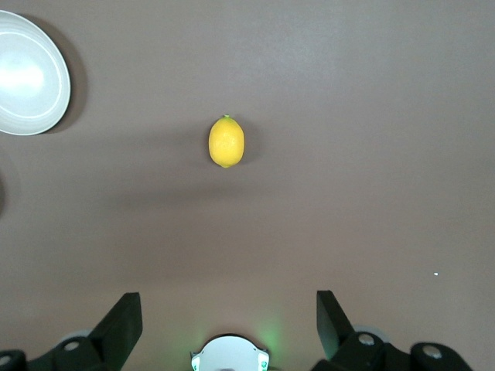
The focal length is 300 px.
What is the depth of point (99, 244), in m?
0.633
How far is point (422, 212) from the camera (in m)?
0.610
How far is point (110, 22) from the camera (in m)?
0.500
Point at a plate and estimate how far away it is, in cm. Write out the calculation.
Position in the image: (35, 80)
Edge pixels: (35, 25), (35, 134)
Size in the image = 134 - 25 = 109 px
Actual size ≈ 18.1 cm
Distance = focal length * actual size / size in the image = 300 * 18.1 / 109 = 49.8 cm
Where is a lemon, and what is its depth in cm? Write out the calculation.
Position in the image: (226, 142)
Edge pixels: (226, 115), (226, 167)
Size in the image = 167 - 115 = 52 px
Actual size ≈ 8.9 cm
Distance = focal length * actual size / size in the image = 300 * 8.9 / 52 = 51.3 cm
